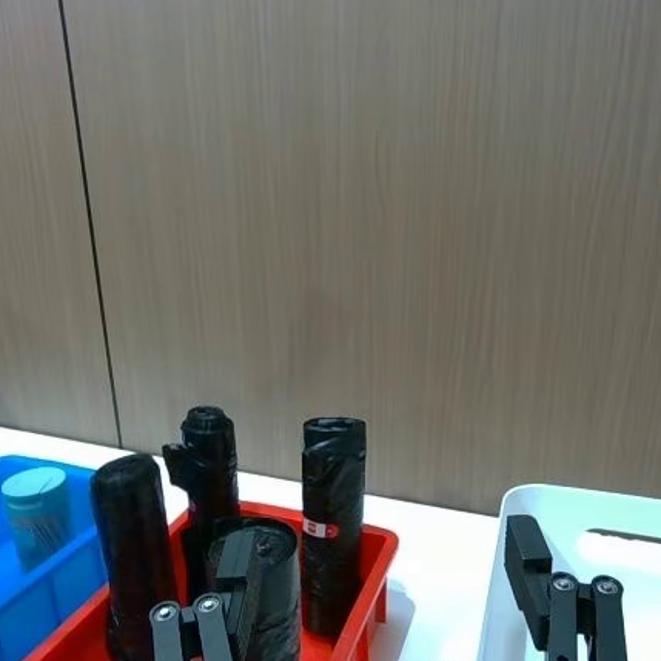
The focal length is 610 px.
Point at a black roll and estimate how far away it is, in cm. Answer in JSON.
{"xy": [332, 439], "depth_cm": 41.9}
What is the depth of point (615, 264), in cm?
51.1
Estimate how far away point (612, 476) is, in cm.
57.0
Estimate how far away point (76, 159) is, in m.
0.644
